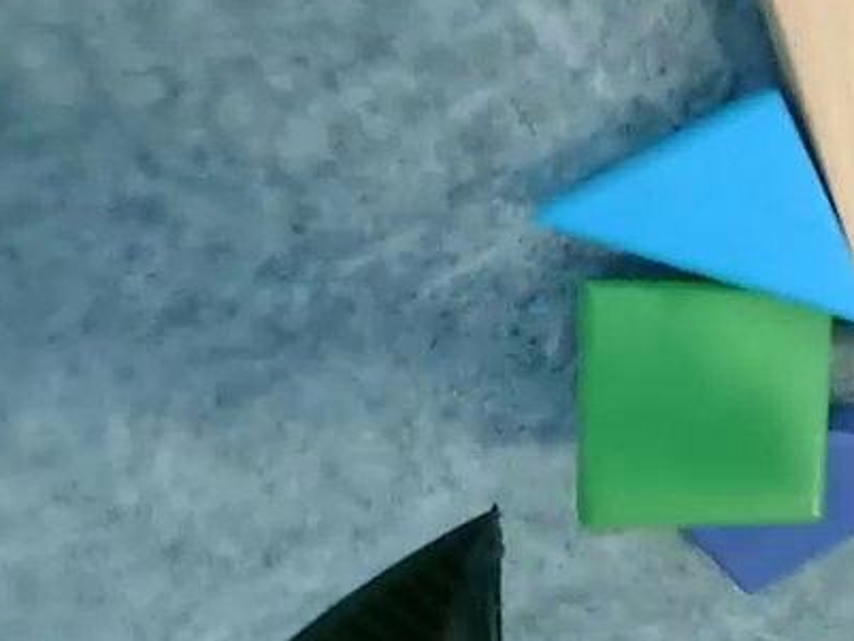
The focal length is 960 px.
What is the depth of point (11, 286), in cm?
13.6
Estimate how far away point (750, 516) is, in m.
0.142
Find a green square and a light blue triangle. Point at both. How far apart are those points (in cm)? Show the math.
Green square: pixel (699, 405), depth: about 13.8 cm
Light blue triangle: pixel (720, 209), depth: about 12.6 cm
Difference across the image: about 2.6 cm
Depth difference = 13.8 - 12.6 = 1.2 cm
Straight-line distance = sqrt(difference across the image^2 + depth difference^2) = sqrt(2.6^2 + 1.2^2) = 2.9 cm
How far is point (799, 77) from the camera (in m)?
0.115
